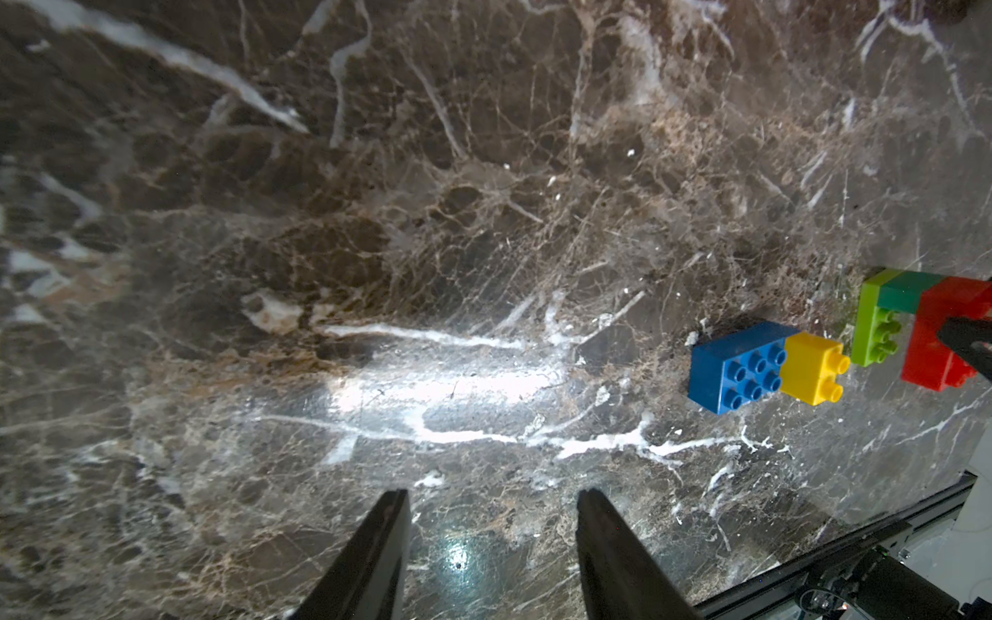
The nearer to the camera, of the table at x=375, y=215 and the yellow brick at x=810, y=375, is the table.
Physically, the yellow brick at x=810, y=375 is about 0.035 m in length.
The blue brick at x=735, y=371 appears at a camera distance of 0.180 m.
